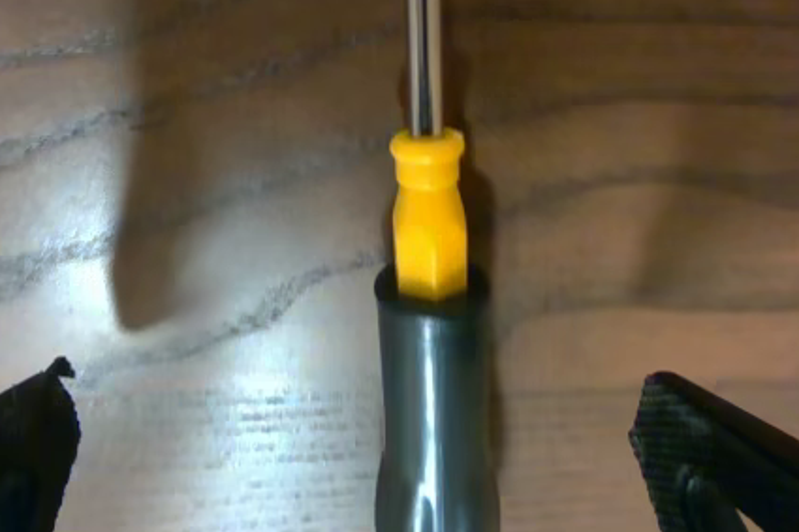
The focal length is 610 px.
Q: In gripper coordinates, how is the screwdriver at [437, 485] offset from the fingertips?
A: 1.5 cm to the right; 1.6 cm down; 0.2 cm forward
